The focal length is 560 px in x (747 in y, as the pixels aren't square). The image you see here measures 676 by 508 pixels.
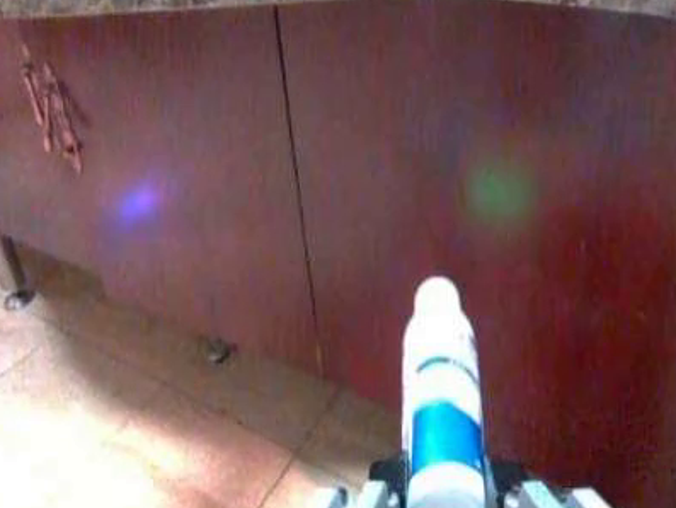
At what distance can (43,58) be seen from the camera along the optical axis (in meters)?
0.800

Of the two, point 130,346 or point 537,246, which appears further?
point 130,346

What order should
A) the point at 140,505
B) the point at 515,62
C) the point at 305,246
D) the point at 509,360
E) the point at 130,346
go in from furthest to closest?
the point at 130,346 > the point at 140,505 > the point at 305,246 > the point at 509,360 > the point at 515,62

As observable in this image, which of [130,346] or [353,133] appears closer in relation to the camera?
[353,133]

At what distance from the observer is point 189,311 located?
83.8cm

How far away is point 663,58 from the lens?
0.371 m

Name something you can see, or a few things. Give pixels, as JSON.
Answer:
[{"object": "tube", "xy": [441, 399]}]

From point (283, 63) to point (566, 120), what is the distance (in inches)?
11.08

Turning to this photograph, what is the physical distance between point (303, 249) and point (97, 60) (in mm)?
317

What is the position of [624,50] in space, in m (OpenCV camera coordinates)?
(0.208, -0.112, 0.385)

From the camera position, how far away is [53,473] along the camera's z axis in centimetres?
98.0

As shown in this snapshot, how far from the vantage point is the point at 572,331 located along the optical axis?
0.490 m

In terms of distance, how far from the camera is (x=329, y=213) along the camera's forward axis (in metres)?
0.609

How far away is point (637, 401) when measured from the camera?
0.476 meters

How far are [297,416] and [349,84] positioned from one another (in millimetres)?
573

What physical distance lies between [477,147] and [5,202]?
2.896 feet

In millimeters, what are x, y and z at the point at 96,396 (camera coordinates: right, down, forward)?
(-444, 200, 1090)

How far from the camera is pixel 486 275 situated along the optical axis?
1.716 feet
